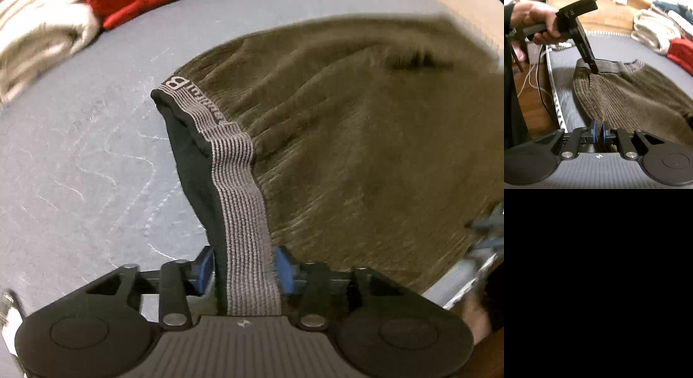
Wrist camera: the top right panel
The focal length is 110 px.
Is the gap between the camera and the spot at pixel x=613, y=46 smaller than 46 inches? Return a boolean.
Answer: True
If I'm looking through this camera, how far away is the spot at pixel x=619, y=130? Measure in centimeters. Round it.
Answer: 10 centimeters
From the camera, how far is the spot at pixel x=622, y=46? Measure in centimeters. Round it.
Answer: 83 centimeters
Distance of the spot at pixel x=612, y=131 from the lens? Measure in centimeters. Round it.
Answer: 10 centimeters
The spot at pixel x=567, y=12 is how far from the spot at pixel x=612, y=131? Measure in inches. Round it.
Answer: 10 inches
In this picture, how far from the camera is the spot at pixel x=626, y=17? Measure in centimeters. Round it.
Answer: 100 centimeters
